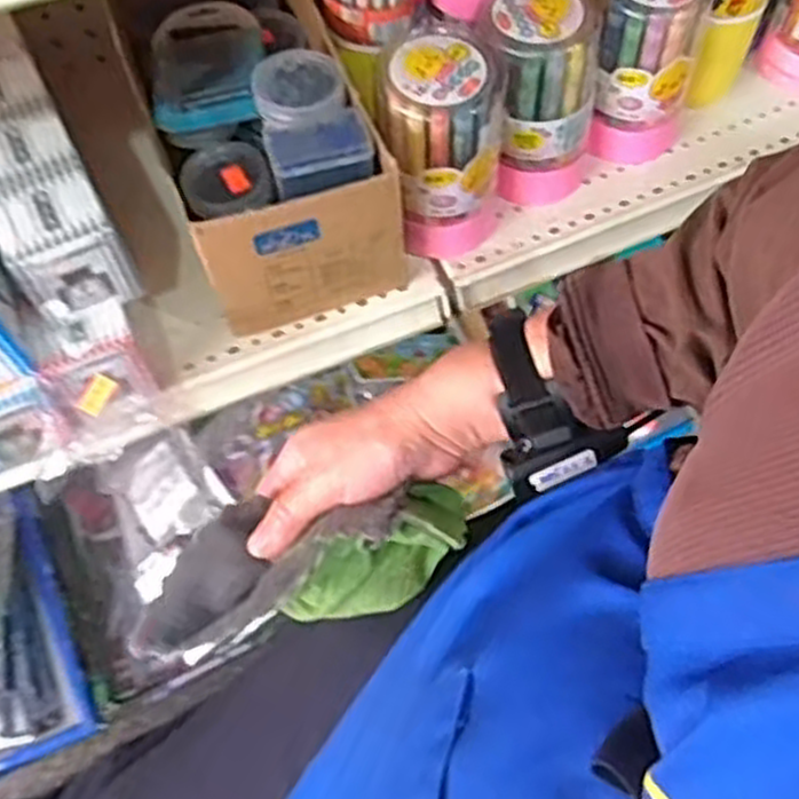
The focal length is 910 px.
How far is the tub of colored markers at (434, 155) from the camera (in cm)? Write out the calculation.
Opposite edges: (440, 24), (440, 261)
Actual size ≈ 15.5 cm
Apparent size = 261 - 24 = 237 px
Distance = focal length · actual size / apparent size = 910 · 15.5 / 237 = 59.5 cm
